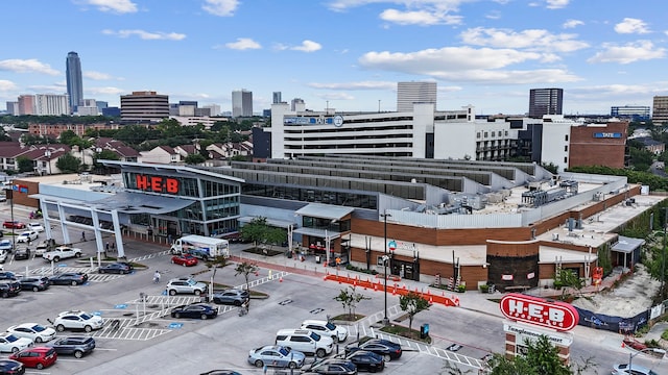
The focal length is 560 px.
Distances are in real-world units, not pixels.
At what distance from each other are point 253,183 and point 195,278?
70.4 ft

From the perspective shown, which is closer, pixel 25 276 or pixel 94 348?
pixel 94 348

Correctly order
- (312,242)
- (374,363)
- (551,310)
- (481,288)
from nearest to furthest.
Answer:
(551,310), (374,363), (481,288), (312,242)

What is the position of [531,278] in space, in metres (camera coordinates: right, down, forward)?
(17.77, 8.21, 49.94)

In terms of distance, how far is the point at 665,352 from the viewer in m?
36.7

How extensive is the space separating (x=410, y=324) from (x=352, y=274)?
52.2 ft

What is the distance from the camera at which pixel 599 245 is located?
5394 centimetres

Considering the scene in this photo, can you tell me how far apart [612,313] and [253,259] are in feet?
118

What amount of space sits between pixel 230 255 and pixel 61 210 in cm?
2282

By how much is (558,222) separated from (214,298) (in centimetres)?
4103

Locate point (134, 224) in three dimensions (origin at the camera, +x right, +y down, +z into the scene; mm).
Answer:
(-27289, 5059, 75875)

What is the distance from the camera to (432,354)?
1433 inches

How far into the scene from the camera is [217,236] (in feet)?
227

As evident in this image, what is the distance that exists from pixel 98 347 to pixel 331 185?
117ft

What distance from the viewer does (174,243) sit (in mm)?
65312

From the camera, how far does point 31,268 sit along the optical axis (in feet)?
196

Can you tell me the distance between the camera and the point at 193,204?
6869 cm

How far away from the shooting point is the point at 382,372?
33.7 metres

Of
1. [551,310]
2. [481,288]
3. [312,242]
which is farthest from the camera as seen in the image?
[312,242]

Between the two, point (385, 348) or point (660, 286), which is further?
point (660, 286)

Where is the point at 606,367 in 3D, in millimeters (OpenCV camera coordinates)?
(17020, 11228, 34656)

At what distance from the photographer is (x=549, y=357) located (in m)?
25.4
